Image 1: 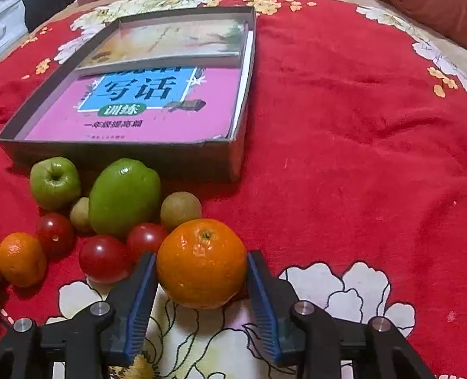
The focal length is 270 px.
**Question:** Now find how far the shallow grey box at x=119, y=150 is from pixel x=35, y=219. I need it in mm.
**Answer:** approx. 93 millimeters

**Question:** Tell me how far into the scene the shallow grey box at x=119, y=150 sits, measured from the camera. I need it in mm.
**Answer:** approx. 158 millimeters

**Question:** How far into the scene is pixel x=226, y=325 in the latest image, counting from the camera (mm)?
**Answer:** approx. 121 millimeters

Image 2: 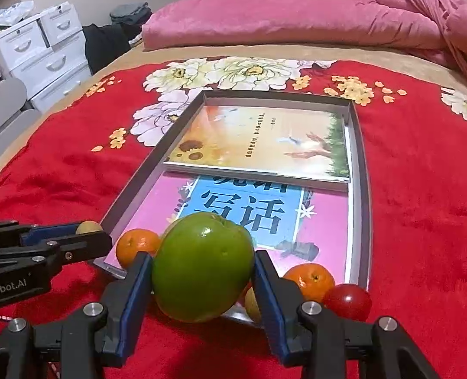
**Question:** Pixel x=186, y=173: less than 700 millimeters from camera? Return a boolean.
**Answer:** true

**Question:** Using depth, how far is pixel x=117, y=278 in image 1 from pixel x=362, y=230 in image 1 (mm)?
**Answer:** approx. 143 millimeters

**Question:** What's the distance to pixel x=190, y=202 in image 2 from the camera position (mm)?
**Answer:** approx. 266 millimeters

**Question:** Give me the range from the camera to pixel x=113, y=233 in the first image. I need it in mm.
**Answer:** approx. 147 millimeters

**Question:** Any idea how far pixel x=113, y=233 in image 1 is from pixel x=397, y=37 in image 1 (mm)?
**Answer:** approx. 430 millimeters

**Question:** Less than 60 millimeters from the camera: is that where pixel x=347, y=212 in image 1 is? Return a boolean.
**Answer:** false

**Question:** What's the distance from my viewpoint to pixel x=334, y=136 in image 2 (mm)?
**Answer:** approx. 304 millimeters

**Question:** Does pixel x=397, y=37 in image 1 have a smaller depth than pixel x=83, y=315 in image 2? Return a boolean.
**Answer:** false

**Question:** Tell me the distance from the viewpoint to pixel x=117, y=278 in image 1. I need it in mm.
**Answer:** approx. 133 millimeters

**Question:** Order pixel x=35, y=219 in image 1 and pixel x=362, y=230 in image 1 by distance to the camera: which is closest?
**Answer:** pixel x=362, y=230 in image 1

